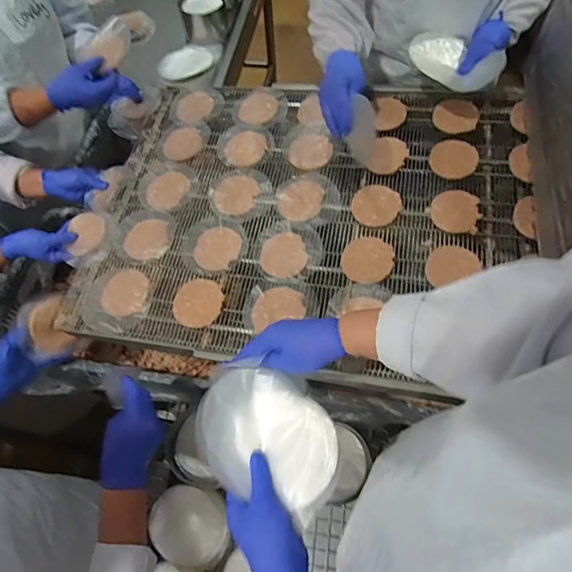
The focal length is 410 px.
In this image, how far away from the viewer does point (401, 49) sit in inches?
33.94

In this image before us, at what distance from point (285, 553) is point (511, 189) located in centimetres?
67.2

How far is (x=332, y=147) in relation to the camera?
2.622 ft

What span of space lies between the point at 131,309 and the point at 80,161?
1.810 feet

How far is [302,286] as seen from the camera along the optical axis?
68.5 cm

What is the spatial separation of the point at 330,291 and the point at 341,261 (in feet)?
0.198

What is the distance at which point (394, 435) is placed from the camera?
823 mm

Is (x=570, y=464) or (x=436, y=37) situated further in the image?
(x=436, y=37)

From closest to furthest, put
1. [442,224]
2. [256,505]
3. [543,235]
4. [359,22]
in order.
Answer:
[256,505]
[543,235]
[442,224]
[359,22]

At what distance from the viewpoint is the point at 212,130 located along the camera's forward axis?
86.6 centimetres

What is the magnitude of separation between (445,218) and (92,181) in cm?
71.4

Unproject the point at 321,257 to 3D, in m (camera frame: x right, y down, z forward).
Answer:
(0.062, -0.050, 0.708)

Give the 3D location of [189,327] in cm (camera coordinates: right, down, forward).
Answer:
(-15.9, 6.8, 67.7)

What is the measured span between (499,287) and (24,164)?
95.2cm

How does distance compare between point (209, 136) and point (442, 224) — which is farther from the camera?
point (209, 136)

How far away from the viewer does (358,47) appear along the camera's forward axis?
0.781 meters

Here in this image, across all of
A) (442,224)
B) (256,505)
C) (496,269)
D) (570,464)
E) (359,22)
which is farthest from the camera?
(359,22)

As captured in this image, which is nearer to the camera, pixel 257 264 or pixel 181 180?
pixel 257 264

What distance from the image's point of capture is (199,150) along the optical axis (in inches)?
33.60

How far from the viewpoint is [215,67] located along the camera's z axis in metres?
1.309

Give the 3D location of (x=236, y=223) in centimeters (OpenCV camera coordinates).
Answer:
(-9.1, -11.4, 75.2)

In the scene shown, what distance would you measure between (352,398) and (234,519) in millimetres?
345

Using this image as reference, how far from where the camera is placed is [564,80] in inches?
22.98
